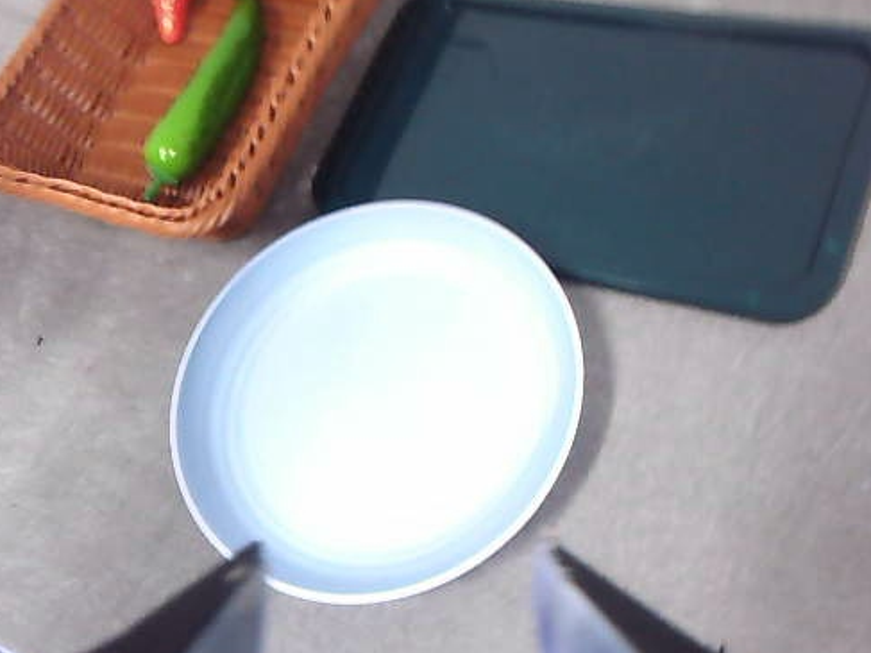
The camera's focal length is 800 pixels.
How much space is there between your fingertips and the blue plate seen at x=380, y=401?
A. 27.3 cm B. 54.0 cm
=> A. 27.3 cm
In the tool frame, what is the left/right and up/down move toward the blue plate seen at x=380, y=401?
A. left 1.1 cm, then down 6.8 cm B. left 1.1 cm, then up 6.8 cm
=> A. left 1.1 cm, then down 6.8 cm
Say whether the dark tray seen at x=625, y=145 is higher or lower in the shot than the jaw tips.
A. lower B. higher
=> B. higher
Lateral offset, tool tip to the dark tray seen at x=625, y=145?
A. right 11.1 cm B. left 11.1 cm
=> A. right 11.1 cm
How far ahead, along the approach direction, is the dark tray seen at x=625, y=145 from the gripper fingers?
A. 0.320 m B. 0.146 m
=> A. 0.320 m
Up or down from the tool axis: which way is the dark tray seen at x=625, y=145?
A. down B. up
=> B. up
